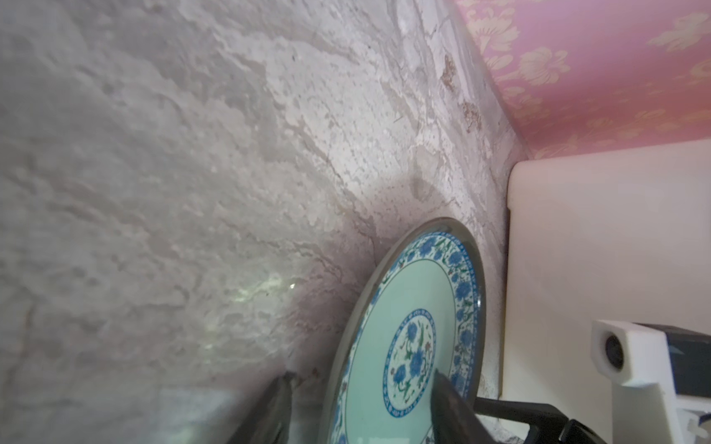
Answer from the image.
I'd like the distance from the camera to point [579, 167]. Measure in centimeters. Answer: 23.3
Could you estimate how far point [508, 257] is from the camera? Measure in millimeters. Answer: 289
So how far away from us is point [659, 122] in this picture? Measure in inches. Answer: 11.4
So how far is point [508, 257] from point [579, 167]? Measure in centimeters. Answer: 10.0
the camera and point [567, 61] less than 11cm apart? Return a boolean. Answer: False
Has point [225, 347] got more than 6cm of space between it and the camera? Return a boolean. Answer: True
